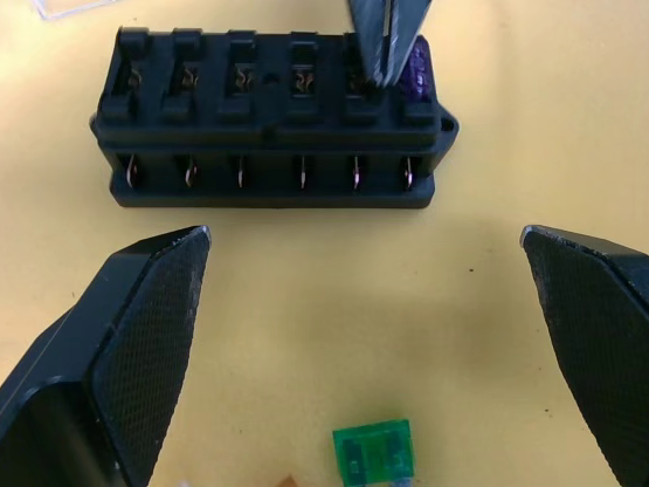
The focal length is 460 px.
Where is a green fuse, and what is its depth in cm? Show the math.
Position in the image: (374, 452)
Opposite edges: (338, 460), (411, 452)
Span in pixels = √((411 - 338)² + (460 - 452)²) = 73 px
True span ≈ 1.6 cm
Distance = focal length · true span / span in pixels = 460 · 1.6 / 73 = 10.1 cm
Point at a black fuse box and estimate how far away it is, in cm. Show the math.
Position in the image: (236, 118)
Opposite edges: (94, 116), (456, 121)
Span in pixels = √((456 - 94)² + (121 - 116)²) = 362 px
True span ≈ 9.2 cm
Distance = focal length · true span / span in pixels = 460 · 9.2 / 362 = 11.7 cm
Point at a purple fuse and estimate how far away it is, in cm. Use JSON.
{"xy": [415, 82], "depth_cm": 10.9}
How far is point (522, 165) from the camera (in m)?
0.130
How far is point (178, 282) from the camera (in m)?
0.082
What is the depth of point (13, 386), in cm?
5.5
